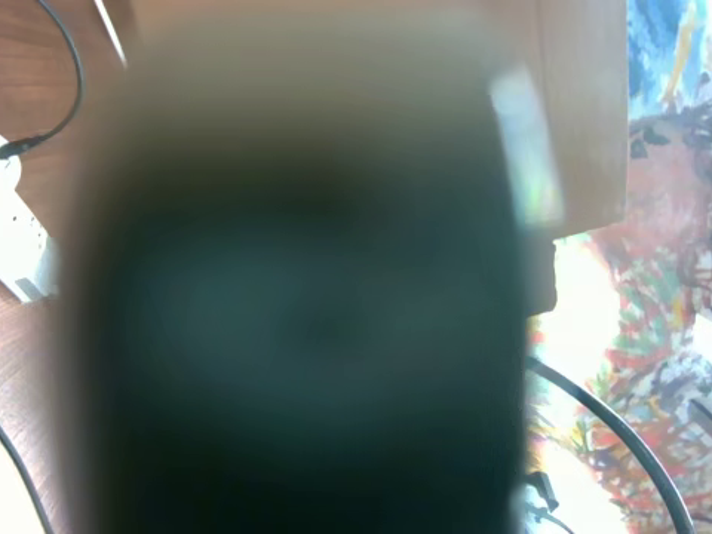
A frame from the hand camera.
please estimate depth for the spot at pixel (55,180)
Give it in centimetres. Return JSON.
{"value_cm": 49.8}
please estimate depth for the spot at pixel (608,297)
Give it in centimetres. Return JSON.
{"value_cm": 260.9}
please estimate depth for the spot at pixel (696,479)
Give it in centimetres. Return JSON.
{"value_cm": 300.3}
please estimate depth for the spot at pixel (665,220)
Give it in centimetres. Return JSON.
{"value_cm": 243.1}
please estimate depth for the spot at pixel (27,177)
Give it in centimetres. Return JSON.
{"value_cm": 45.6}
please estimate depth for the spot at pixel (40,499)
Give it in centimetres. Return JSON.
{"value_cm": 40.2}
